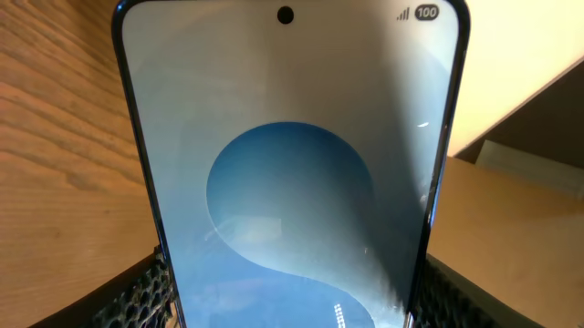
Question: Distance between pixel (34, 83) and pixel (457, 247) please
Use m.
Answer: about 0.980 m

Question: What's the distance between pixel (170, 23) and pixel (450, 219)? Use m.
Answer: about 0.978 m

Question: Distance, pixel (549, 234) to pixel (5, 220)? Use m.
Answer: about 1.083 m

